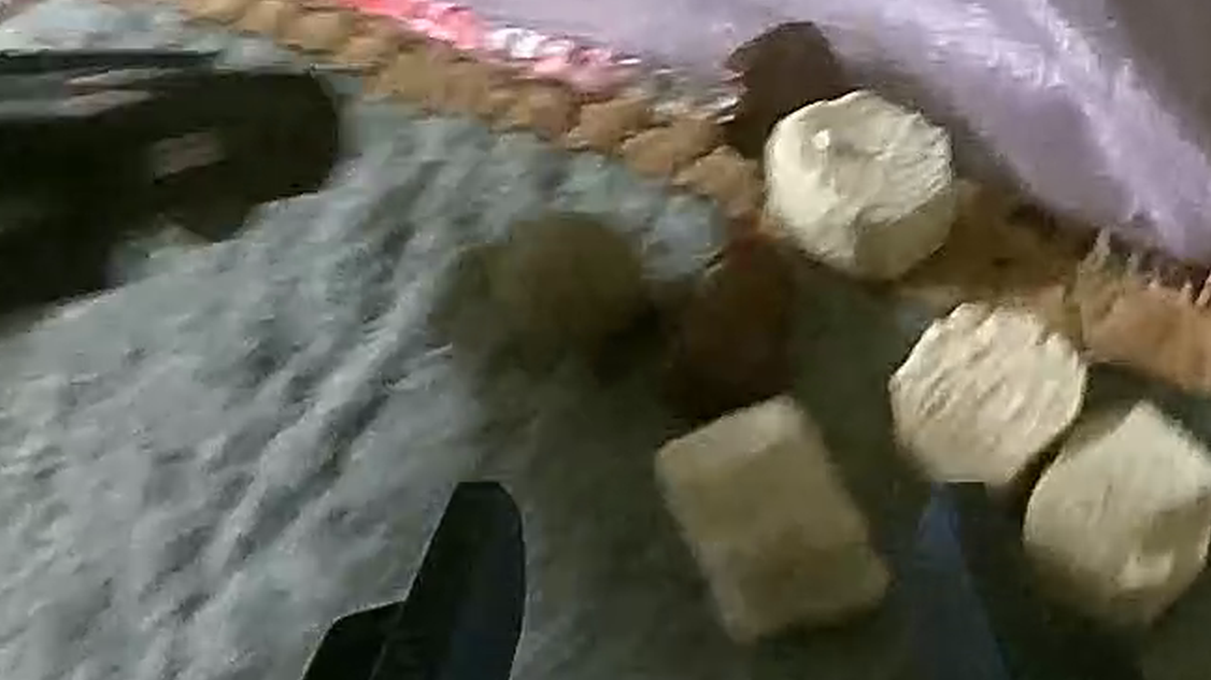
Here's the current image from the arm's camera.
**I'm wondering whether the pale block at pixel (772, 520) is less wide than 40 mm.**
Yes

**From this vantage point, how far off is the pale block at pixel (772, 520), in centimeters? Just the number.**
13.2

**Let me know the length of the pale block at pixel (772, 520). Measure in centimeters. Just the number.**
2.9

